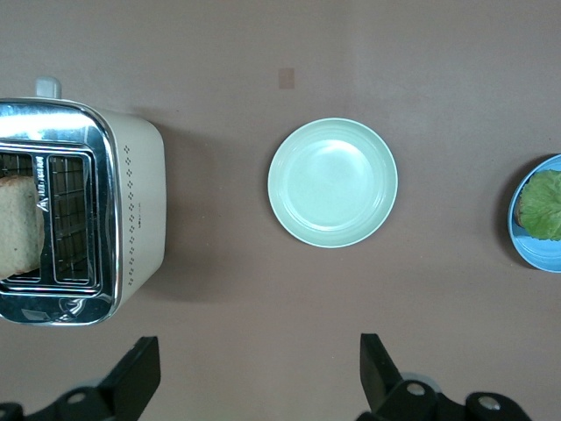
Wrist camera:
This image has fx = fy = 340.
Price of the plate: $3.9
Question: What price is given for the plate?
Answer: $3.9

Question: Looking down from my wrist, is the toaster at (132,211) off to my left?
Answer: yes

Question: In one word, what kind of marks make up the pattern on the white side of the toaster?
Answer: Dots

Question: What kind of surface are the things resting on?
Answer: They are on a plain, smooth, greyish-beige surface.

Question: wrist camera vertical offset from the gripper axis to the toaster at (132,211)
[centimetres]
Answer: 4.4 cm up

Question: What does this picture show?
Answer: A toaster with a slice of bread in it, an empty pale green plate and a blue dish holding a green leaf are seen from above, with two black gripper fingers at the bottom edge.

